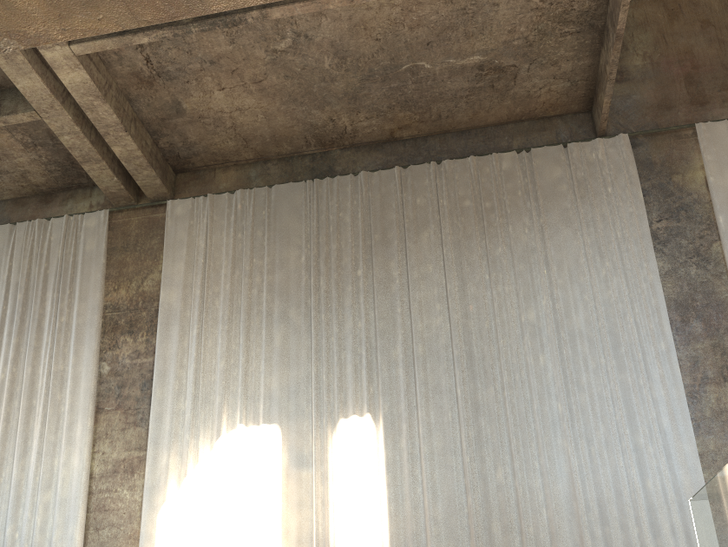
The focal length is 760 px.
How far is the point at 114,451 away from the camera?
37.5 ft

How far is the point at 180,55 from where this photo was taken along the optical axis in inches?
450

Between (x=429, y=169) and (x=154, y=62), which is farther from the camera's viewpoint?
(x=429, y=169)

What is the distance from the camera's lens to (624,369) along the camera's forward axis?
10609 millimetres

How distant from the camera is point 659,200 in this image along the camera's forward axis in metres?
12.0

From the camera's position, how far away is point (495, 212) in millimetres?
12170

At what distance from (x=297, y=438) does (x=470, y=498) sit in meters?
2.63

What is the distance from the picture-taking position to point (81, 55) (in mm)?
10809

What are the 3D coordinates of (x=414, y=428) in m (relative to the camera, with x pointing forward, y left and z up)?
(10.73, -0.72, -2.20)

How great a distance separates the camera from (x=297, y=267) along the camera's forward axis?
484 inches

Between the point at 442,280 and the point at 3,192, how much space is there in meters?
8.32

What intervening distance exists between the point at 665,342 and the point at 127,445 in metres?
8.06

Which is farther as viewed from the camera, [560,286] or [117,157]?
[117,157]

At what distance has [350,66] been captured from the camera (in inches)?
465

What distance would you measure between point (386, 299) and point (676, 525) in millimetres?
5077

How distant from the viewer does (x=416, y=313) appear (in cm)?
1150

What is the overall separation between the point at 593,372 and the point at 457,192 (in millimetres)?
3609

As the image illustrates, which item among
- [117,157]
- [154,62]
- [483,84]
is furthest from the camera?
[117,157]

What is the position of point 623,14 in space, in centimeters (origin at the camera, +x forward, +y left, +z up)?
(1049, -336, 333)

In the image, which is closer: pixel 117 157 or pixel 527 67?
pixel 527 67

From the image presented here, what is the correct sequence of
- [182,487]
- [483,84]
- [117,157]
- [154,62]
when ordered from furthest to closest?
[117,157] → [483,84] → [154,62] → [182,487]

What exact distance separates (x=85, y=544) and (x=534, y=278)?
25.5 feet

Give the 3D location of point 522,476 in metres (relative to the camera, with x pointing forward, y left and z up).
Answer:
(10.11, -2.14, -2.72)
